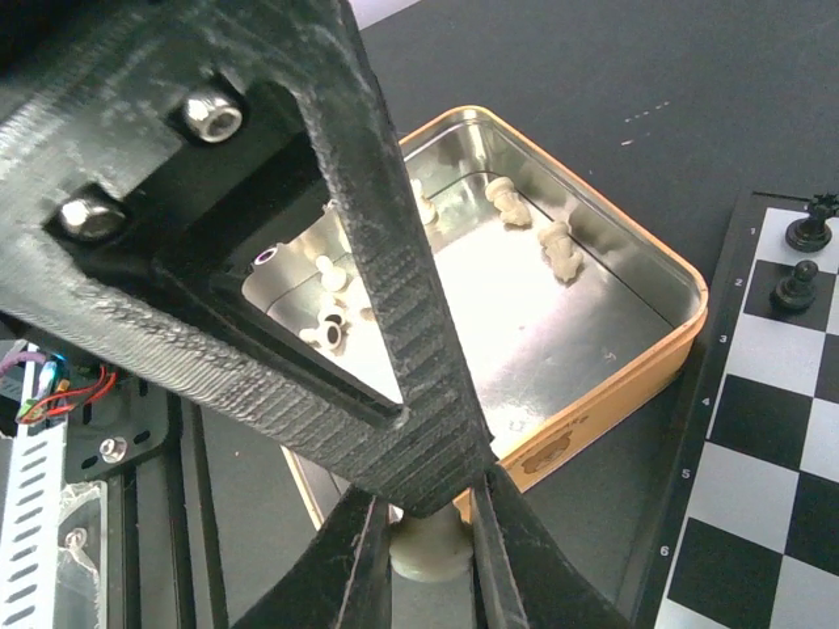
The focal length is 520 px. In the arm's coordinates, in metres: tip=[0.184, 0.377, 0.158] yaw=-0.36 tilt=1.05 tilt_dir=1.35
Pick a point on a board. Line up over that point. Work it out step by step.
Board: at (747, 544)
Going straight down, the gripper lands at: (429, 494)
Offset right in the picture ≈ 0.089 m
Offset up in the picture ≈ 0.008 m (measured parallel to the ground, though from here the point appears below the landing spot)
Picture right, in the arm's axes = (cos(yaw), sin(yaw)) = (cos(-0.36), sin(-0.36)) = (0.936, -0.352)
Picture up, in the arm's axes = (-sin(yaw), cos(yaw)) = (0.352, 0.936)
Move = offset right × picture right + offset up × picture up = 0.089 × (0.936, -0.352) + 0.008 × (0.352, 0.936) = (0.086, -0.024) m
New position = tip + move = (0.184, 0.377) + (0.086, -0.024) = (0.270, 0.353) m
Distance to move = √(0.086² + (-0.024)²) = 0.089 m
Already lined up (within 0.02 m)? 0.089 ≥ 0.02, so no
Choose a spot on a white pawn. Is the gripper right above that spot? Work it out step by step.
White pawn: at (502, 195)
Going straight down, the gripper lands at: (429, 494)
Offset right in the picture ≈ 0.016 m
Offset up in the picture ≈ 0.202 m
Picture right, in the arm's axes = (cos(yaw), sin(yaw)) = (cos(-0.36), sin(-0.36)) = (0.936, -0.352)
Picture up, in the arm's axes = (-sin(yaw), cos(yaw)) = (0.352, 0.936)
Move = offset right × picture right + offset up × picture up = 0.016 × (0.936, -0.352) + 0.202 × (0.352, 0.936) = (0.086, 0.183) m
New position = tip + move = (0.184, 0.377) + (0.086, 0.183) = (0.270, 0.560) m
Distance to move = √(0.086² + 0.183²) = 0.202 m
Lined up (within 0.02 m)? 0.202 ≥ 0.02, so no
